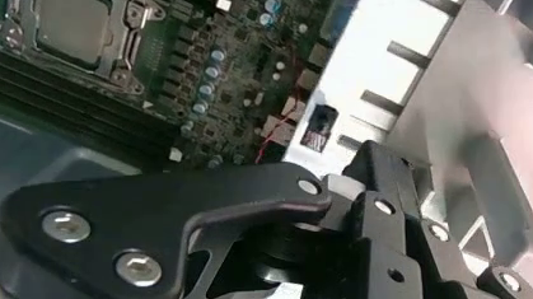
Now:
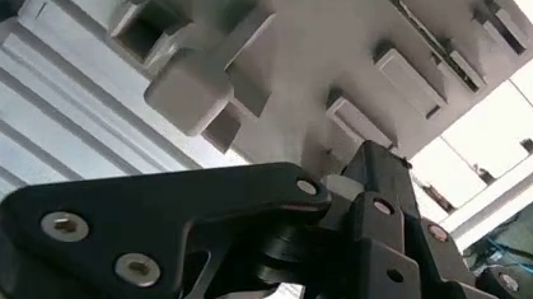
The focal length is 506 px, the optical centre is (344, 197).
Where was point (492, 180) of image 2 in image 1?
out of view
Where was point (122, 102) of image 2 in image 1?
hidden
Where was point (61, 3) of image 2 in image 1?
hidden
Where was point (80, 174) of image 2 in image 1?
out of view
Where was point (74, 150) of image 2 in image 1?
hidden
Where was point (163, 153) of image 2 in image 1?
hidden
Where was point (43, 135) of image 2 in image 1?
hidden
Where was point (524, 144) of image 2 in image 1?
out of view
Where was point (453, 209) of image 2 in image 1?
out of view
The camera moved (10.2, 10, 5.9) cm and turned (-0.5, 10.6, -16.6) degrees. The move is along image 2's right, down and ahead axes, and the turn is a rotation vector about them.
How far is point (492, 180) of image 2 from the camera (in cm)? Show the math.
Match in image 1: out of view, so can't triangulate
Depth by eye ≈ 39.9 cm
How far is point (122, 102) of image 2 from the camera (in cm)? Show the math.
Match in image 1: hidden, so can't triangulate
Depth by eye ≈ 37.4 cm
